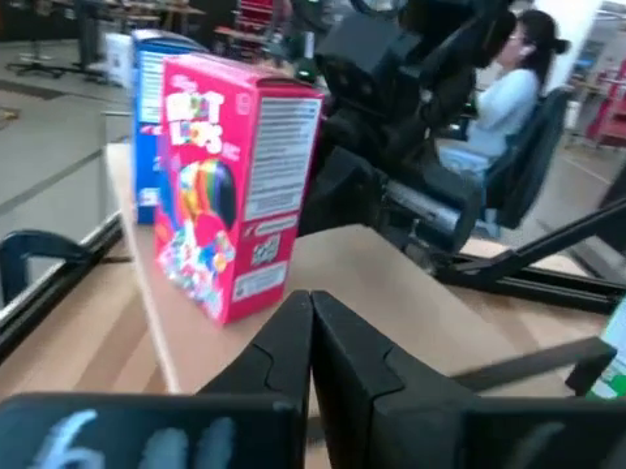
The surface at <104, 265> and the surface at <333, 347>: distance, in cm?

Somewhere around 47.8 centimeters.

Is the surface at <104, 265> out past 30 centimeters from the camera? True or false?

True.

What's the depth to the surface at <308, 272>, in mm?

About 281 millimeters from the camera.

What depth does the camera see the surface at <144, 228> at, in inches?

Maybe 11.3 inches.

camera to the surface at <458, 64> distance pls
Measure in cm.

Around 28.6 centimeters.

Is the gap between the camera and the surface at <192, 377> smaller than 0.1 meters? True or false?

False.

